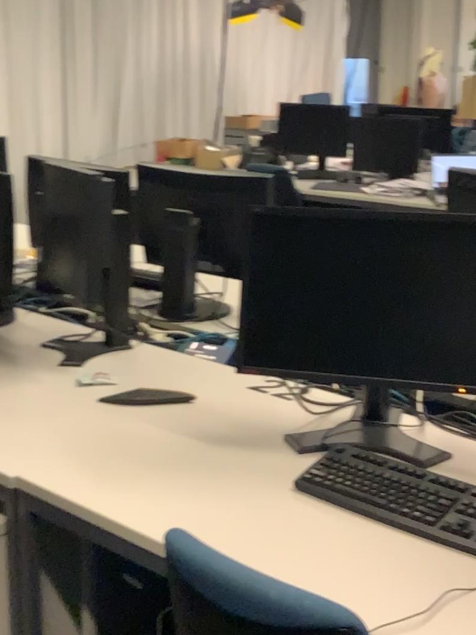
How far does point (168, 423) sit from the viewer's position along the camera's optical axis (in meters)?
2.20

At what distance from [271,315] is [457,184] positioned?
2.89ft

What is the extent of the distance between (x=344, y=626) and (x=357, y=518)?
0.51 meters

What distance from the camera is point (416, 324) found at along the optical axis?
6.41 ft

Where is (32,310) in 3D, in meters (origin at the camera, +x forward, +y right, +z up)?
(3.05, -0.65, 0.02)

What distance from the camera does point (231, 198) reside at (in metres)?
2.77

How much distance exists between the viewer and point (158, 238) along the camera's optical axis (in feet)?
10.0

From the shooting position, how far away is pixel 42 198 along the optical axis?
2750mm

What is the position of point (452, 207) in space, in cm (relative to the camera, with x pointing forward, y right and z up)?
(261, 58, 30)

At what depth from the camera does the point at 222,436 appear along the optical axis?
2.12 meters

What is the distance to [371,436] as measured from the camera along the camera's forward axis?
2.11 meters

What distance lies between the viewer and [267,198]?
2.06 m

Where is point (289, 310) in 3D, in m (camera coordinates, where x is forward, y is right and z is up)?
(2.03, 0.11, 0.01)

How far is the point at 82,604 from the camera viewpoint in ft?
7.04
